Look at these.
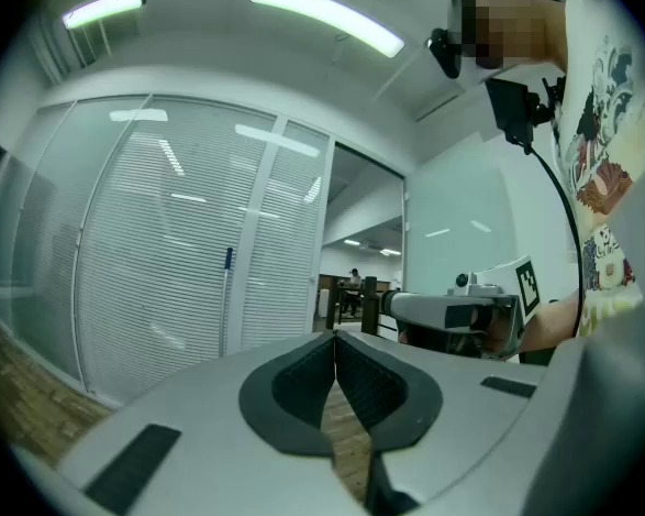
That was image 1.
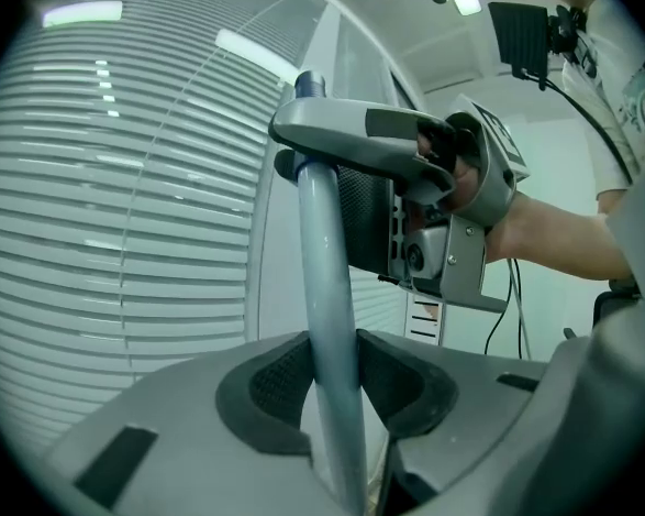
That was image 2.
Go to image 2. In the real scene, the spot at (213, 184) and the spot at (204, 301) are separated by 14.7 cm, point to point.
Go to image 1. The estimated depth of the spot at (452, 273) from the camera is 109.7 cm.
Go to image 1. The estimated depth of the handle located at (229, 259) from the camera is 89.3 cm.
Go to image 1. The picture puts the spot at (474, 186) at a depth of 93.3 cm.
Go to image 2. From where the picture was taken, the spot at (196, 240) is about 17.2 cm away.
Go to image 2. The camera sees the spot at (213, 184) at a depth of 18.2 cm.
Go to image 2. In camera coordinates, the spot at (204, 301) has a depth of 17.7 cm.
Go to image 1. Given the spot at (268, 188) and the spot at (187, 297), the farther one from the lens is the spot at (268, 188).
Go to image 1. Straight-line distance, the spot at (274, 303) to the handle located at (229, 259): 39.9 cm.
